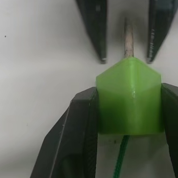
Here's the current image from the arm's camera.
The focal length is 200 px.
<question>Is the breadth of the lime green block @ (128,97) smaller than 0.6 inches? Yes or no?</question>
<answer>no</answer>
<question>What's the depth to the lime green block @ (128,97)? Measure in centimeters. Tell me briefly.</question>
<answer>The camera sees the lime green block @ (128,97) at a depth of 7.9 centimeters.</answer>
